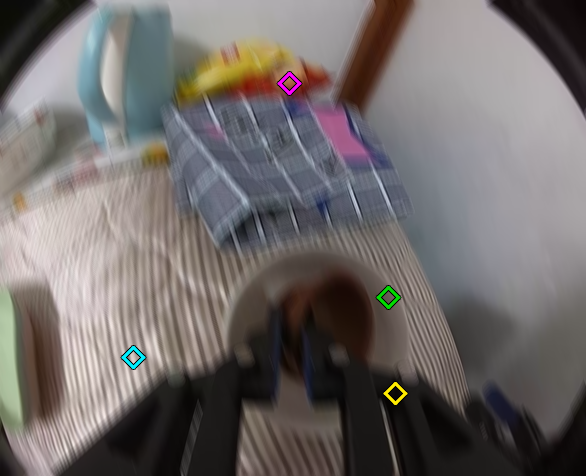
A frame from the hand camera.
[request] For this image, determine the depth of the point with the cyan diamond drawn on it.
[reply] 13.2 cm
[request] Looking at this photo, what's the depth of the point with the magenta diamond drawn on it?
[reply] 21.9 cm
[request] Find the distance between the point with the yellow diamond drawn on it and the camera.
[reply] 5.7 cm
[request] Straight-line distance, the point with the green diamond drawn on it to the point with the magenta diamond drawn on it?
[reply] 26.1 cm
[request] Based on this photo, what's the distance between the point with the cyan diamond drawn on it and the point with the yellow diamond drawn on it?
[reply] 17.7 cm
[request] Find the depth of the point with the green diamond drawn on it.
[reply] 15.1 cm
